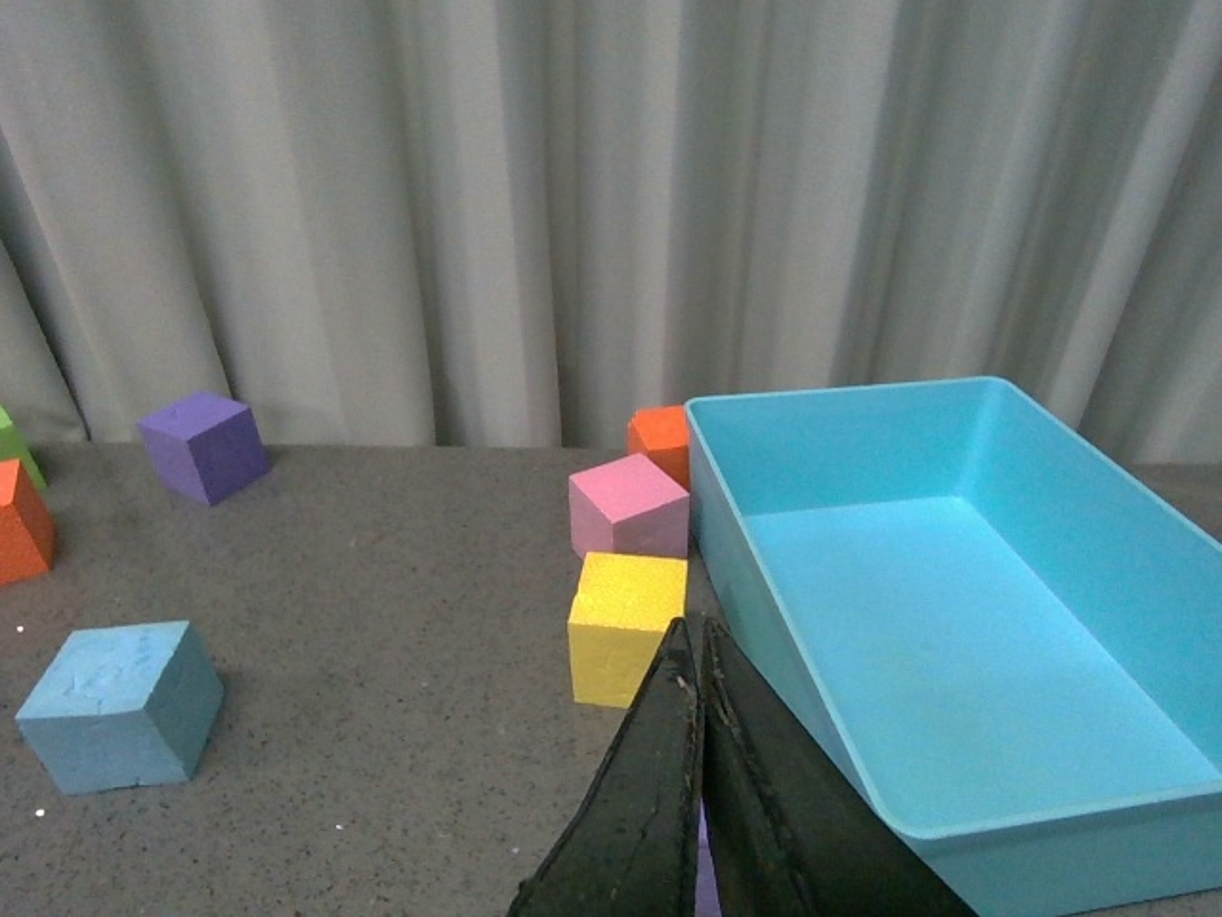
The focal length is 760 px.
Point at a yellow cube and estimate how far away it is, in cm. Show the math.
Location: (629, 623)
Endpoints: (617, 708), (632, 556)
Size in the image = √((632 − 617)² + (708 − 556)²) = 153 px
True size ≈ 8.4 cm
Distance from the camera = focal length × true size / size in the image = 760 × 8.4 / 153 = 41.7 cm
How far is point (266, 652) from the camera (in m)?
0.461
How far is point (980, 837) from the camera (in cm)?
25.7
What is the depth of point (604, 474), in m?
0.511
